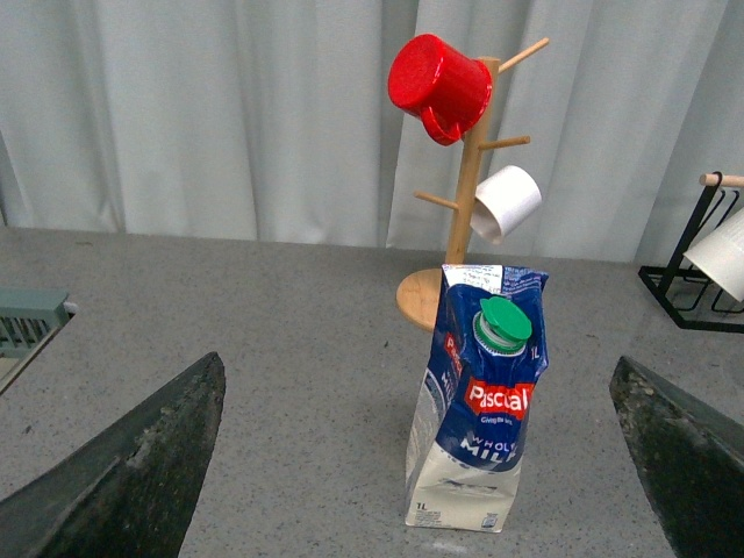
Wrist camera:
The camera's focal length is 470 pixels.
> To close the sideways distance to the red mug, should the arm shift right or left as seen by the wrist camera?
Right.
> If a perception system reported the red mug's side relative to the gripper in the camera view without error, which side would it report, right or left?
Right.
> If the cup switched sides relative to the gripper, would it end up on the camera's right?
No.
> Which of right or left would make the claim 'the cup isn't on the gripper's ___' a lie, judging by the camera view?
Right.
